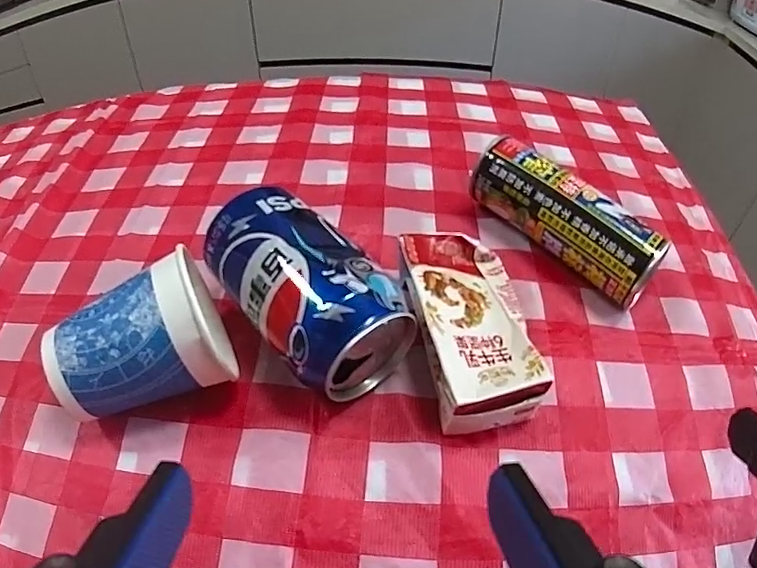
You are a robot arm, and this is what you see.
Q: Fingers open to 8 centimetres. Is the blue Pepsi can near <305, 298> too wide for them? (Y/N)
A: N
Q: Which side of the image would the blue paper cup move toward on its way to the tall black can near <569, 230>, the left or the right?
A: right
Q: To be placed on the tall black can near <569, 230>, does the white milk carton near <473, 334> have to go down or up in the frame?
A: up
